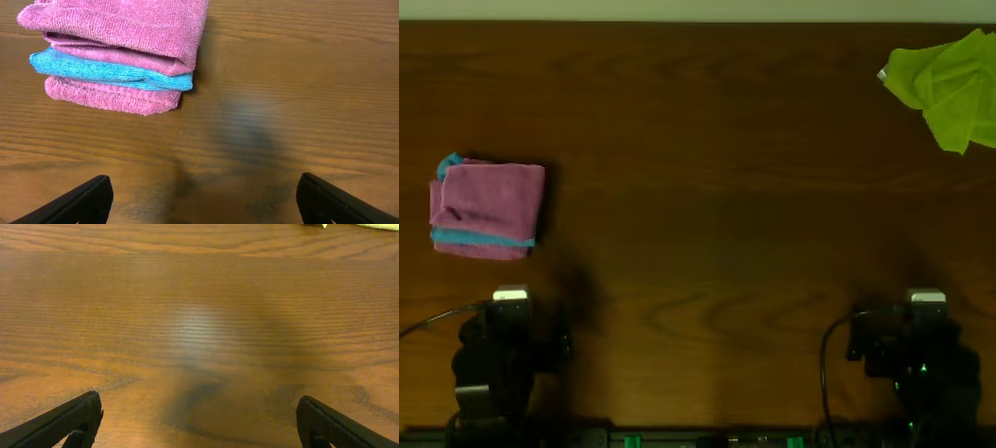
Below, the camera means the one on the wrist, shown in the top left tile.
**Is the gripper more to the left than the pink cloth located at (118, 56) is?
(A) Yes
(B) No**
B

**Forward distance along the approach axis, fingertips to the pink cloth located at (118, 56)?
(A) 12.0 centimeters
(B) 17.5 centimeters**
A

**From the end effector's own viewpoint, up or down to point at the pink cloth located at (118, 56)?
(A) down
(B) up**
B

